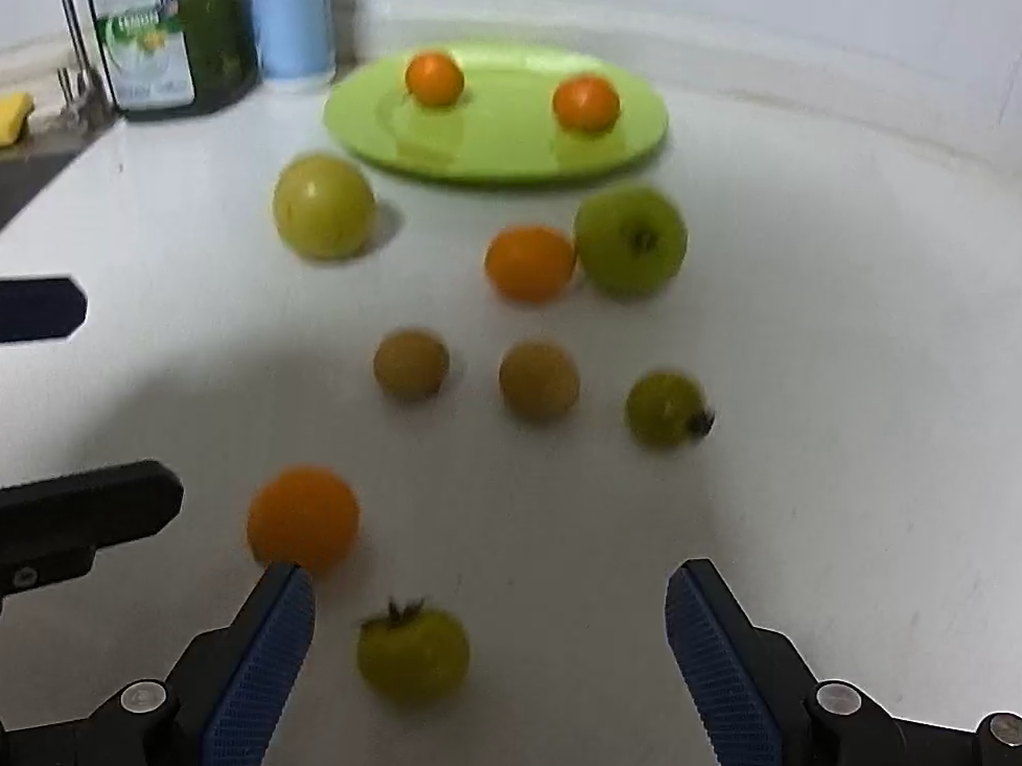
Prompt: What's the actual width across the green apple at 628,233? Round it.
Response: About 5 cm.

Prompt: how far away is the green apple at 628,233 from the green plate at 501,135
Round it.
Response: Roughly 17 cm in a straight line.

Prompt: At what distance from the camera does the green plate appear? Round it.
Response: The depth is 38 cm.

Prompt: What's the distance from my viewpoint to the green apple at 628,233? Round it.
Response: It's roughly 26 cm from the lens.

